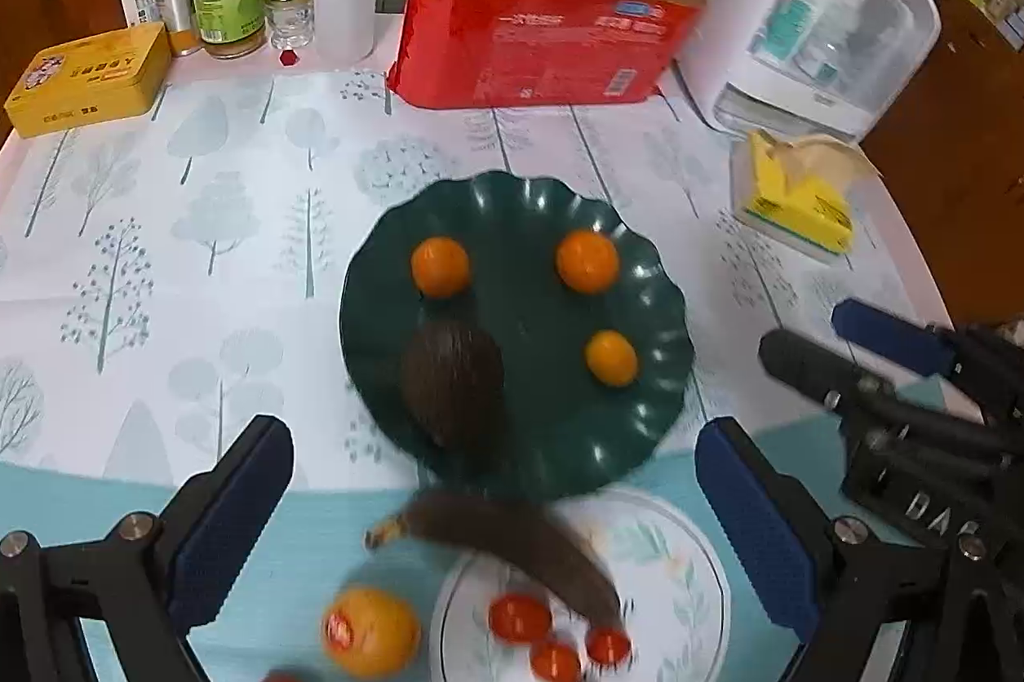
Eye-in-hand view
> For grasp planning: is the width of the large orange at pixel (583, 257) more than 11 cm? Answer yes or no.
No.
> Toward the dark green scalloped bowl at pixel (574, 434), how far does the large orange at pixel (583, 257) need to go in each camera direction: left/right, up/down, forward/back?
1.1 cm left, 11.6 cm down and 3.6 cm back.
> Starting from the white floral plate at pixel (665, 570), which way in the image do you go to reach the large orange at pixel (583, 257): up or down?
Up.
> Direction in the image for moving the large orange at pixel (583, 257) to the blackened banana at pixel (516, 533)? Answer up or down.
Down.
